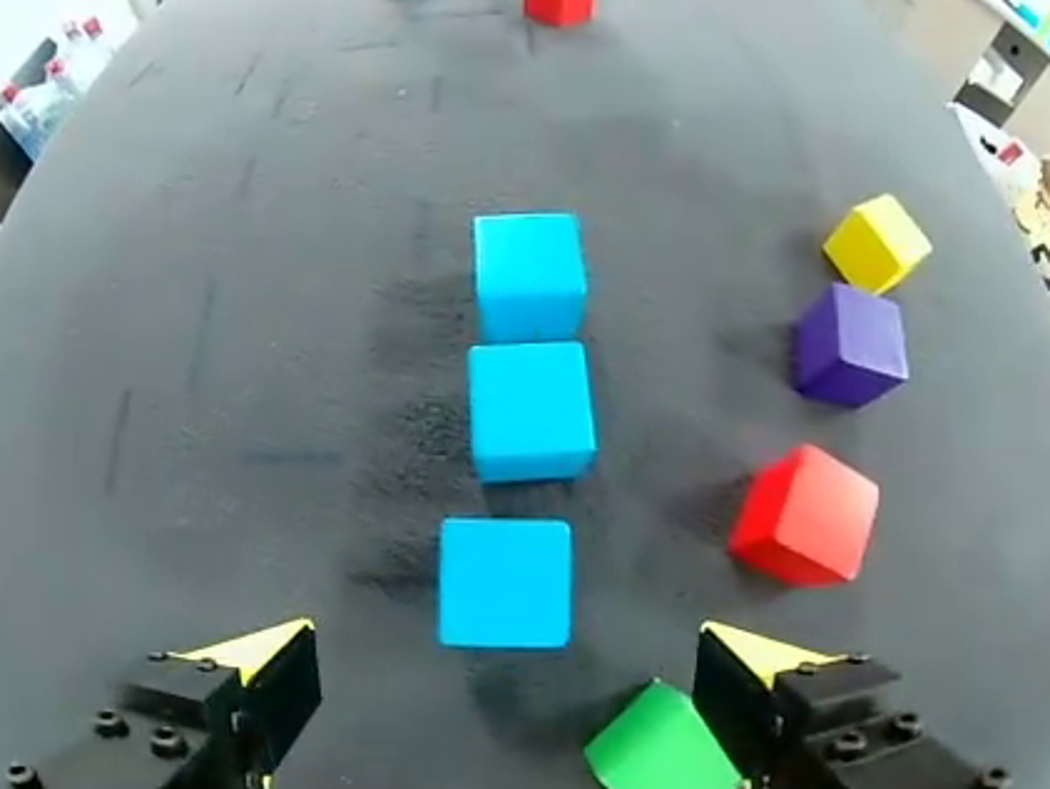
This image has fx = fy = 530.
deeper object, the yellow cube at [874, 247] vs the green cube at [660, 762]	yellow cube
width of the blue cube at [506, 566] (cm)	3.1
